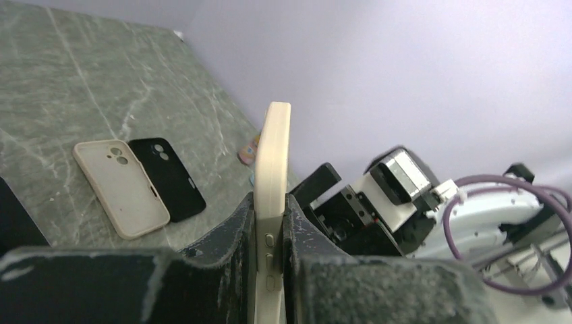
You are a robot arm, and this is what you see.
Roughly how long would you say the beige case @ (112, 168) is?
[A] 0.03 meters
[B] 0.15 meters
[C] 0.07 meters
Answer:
[B] 0.15 meters
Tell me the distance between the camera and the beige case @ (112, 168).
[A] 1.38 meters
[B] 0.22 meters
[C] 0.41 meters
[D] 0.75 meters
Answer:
[C] 0.41 meters
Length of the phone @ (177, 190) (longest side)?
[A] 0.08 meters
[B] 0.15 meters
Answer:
[B] 0.15 meters
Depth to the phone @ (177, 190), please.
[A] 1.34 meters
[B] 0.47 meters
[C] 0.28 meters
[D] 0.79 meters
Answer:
[B] 0.47 meters
